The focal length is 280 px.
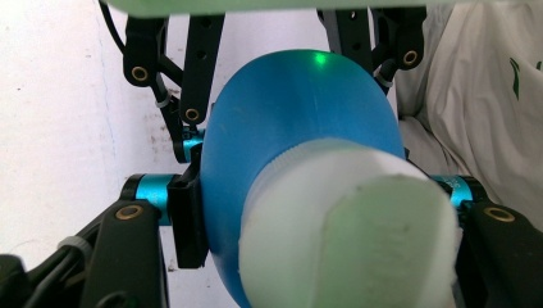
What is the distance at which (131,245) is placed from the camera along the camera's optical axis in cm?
6.3

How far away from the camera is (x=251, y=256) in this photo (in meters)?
0.056

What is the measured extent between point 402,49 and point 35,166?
329 mm

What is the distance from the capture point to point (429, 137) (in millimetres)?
439

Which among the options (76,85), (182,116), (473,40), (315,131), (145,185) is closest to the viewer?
(315,131)

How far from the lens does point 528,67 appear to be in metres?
0.336

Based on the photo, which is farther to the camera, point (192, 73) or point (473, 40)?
point (473, 40)

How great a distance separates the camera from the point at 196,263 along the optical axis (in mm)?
88

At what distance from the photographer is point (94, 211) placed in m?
0.276

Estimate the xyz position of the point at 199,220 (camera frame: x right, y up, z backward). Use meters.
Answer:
(-0.022, -0.020, -0.086)

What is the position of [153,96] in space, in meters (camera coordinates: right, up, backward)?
(-0.119, 0.057, -0.278)

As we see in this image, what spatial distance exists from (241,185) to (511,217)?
72 mm

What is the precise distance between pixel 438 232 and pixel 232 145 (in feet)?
0.166

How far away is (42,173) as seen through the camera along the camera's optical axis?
27.0 cm

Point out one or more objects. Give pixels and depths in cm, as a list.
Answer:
- cap [352, 236]: 4.9 cm

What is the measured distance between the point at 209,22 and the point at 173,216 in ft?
0.209

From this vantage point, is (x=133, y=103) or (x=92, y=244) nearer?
(x=92, y=244)

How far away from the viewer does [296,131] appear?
0.221ft
